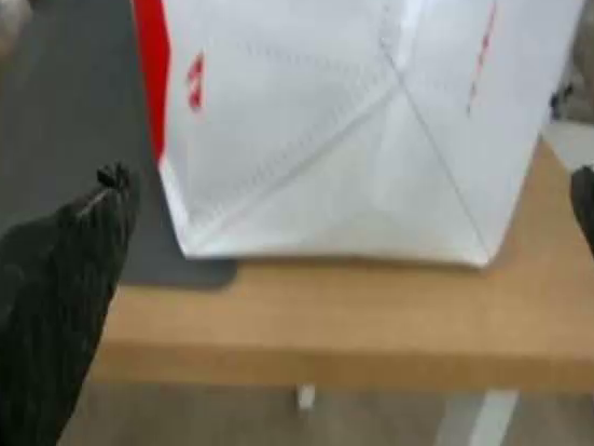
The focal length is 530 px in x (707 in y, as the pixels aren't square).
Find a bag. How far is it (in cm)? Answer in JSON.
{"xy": [358, 12], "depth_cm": 26.7}
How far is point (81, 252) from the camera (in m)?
0.098
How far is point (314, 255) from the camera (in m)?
0.332
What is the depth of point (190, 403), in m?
1.239
